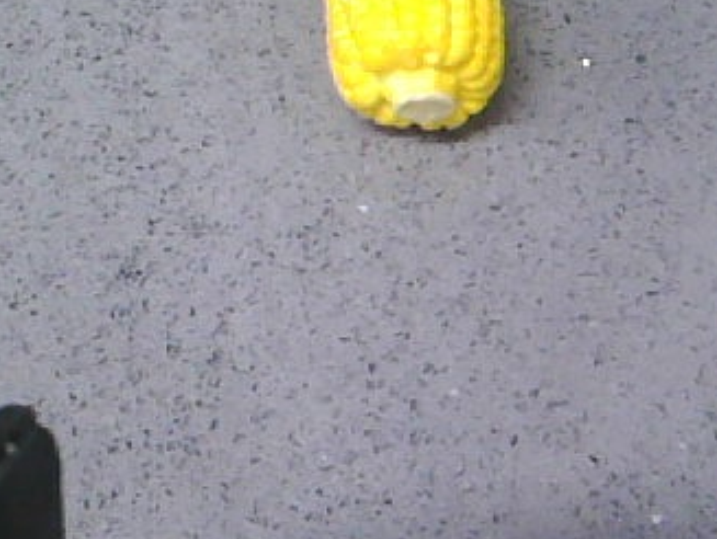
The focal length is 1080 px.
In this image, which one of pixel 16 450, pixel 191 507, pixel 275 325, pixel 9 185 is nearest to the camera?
pixel 16 450

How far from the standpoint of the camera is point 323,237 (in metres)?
0.308

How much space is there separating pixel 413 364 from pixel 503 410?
0.026m

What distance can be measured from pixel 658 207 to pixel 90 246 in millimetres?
163

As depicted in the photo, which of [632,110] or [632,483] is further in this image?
[632,110]

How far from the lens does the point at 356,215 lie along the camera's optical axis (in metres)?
0.310

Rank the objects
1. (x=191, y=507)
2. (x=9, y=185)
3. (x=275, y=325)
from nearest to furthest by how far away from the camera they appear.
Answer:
(x=191, y=507) → (x=275, y=325) → (x=9, y=185)

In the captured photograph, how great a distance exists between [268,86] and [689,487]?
16.7 cm

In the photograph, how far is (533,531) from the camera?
0.271m

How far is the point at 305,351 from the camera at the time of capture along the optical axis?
11.49 inches

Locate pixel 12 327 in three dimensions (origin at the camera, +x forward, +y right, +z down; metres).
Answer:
(0.296, -0.093, 0.015)

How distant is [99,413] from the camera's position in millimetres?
285

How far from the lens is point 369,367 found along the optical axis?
11.42 inches

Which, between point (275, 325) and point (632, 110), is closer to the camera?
point (275, 325)

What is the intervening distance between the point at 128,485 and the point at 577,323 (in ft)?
0.409

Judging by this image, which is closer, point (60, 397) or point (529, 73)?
point (60, 397)

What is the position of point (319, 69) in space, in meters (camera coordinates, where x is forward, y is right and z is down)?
(0.335, -0.012, -0.063)

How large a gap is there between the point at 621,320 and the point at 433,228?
5.8cm

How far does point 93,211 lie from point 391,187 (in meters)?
0.086

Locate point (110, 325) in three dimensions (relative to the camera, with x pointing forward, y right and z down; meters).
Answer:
(0.296, -0.067, 0.015)

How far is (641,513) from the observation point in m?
0.273

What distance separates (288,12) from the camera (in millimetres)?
345

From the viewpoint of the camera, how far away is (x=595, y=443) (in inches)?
11.05
